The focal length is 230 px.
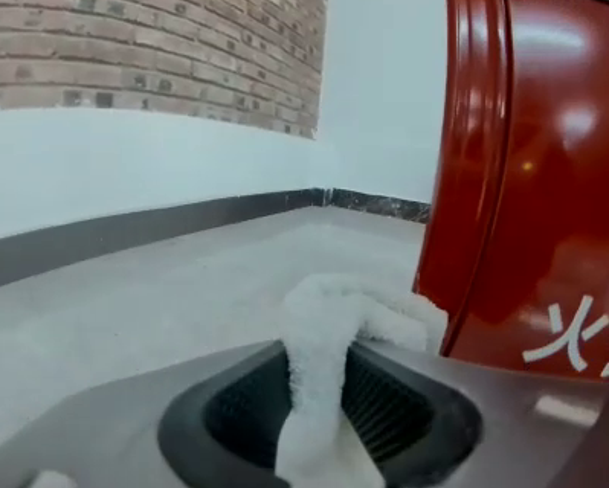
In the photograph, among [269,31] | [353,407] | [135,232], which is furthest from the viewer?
[269,31]

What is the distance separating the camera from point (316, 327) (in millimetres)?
107

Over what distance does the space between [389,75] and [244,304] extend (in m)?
1.114

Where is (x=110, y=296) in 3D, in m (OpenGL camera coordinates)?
(-0.327, -0.094, -0.324)

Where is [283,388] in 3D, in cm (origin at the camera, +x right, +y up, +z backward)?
(-1.0, -6.7, -9.8)

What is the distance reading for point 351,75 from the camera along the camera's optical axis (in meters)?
0.956

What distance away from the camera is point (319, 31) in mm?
915

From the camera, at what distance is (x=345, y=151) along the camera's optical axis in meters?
1.080

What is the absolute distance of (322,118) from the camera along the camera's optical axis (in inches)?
43.56

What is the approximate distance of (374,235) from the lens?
2.468ft

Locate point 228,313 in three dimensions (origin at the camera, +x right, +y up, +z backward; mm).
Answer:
(-114, -105, -333)

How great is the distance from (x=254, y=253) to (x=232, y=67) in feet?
2.097

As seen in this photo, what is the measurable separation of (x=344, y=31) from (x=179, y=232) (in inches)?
48.55

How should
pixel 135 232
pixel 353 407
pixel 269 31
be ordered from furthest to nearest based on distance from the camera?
1. pixel 269 31
2. pixel 135 232
3. pixel 353 407

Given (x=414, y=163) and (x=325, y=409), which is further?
(x=414, y=163)

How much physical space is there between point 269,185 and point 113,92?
601mm

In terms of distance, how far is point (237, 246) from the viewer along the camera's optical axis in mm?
585

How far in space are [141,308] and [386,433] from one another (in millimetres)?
370

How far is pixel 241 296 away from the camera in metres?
0.378

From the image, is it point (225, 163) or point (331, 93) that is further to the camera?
point (331, 93)

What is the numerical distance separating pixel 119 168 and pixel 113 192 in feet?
0.199

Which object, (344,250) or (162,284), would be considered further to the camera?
(344,250)

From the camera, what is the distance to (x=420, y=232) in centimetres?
82.3
